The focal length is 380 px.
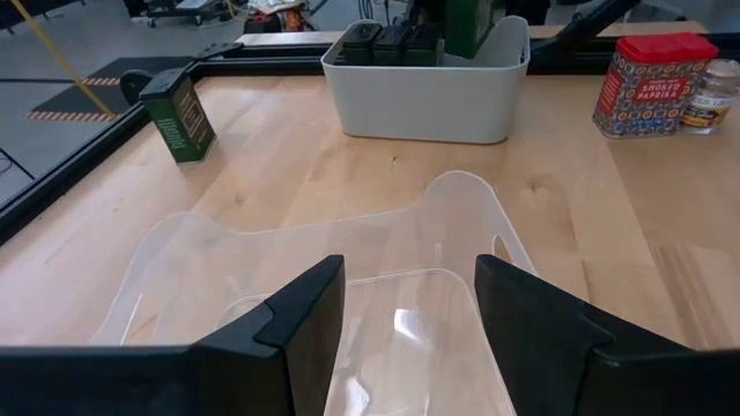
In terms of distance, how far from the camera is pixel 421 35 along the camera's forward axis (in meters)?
0.381

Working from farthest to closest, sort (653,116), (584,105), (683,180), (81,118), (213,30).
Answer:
(213,30)
(81,118)
(584,105)
(653,116)
(683,180)

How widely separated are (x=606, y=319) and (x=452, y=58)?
1.303 feet

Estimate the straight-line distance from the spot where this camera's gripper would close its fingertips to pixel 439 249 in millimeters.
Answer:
180

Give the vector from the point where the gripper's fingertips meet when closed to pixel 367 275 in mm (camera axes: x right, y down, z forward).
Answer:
(-14, 27, 164)

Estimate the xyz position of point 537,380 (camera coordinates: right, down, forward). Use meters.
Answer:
(0.032, 0.033, 0.073)

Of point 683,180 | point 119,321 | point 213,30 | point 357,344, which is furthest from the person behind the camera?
point 213,30

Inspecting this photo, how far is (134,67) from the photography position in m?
3.066

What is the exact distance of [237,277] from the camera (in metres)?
0.283

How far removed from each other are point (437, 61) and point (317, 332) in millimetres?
362

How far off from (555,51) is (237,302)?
0.457m

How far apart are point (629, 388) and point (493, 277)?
4.3 cm

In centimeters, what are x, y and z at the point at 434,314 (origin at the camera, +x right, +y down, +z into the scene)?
(4.0, 6.8, 24.5)

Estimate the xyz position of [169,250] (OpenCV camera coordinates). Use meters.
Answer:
(-0.170, 0.032, 0.312)

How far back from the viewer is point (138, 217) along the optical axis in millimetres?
346

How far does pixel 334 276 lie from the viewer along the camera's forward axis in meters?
0.090

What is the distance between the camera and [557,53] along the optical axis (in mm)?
459

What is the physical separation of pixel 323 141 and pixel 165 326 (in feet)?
0.774

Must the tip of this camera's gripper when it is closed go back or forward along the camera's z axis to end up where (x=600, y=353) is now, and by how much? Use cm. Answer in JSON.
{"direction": "back", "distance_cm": 5.4}

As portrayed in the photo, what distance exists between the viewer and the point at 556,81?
455mm

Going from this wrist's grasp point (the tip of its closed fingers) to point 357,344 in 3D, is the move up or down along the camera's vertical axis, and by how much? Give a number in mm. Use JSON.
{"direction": "down", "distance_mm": 65}

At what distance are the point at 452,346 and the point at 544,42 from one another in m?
0.418

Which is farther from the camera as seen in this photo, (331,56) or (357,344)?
(331,56)

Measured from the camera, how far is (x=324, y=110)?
1.512 feet

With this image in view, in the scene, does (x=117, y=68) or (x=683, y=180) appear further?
(x=117, y=68)

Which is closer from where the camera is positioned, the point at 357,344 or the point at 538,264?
the point at 357,344

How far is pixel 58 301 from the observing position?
283 mm
